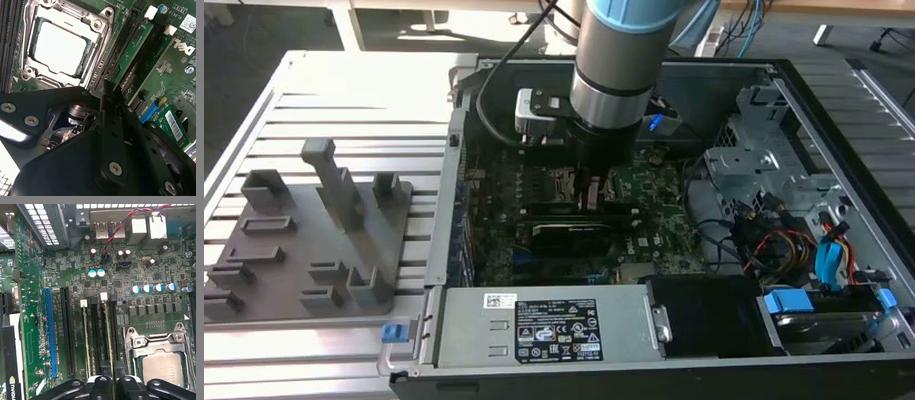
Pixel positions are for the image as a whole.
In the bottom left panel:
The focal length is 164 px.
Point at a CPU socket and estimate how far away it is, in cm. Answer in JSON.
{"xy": [162, 365], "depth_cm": 17.6}
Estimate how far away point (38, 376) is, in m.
0.12
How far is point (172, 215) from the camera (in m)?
0.16
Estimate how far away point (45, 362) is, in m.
0.14
